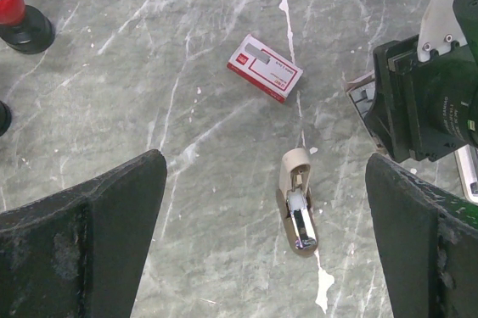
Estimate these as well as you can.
**Where does the red-and-white box seen at x=256, y=63 sit, left or right, with respect to the gripper?**
left

**How far is it, along the gripper's heading, from the fingertips to the red-and-white box seen at x=256, y=63? Report lengths in meters. Roughly is fine.**
0.19

